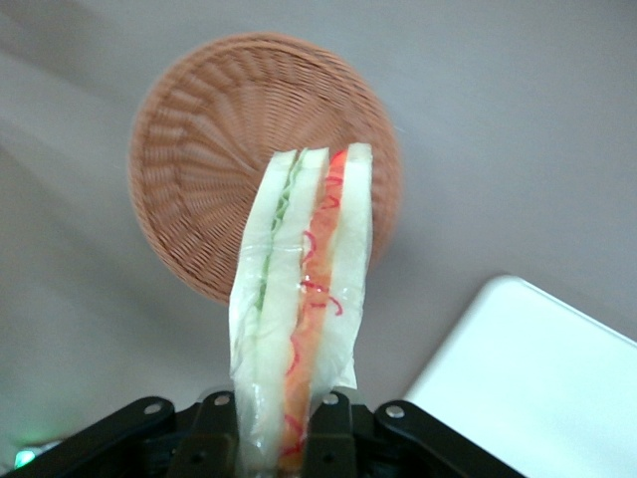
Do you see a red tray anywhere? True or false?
false
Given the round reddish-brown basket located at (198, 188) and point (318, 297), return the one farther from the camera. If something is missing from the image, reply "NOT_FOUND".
round reddish-brown basket located at (198, 188)
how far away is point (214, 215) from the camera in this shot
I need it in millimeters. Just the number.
465
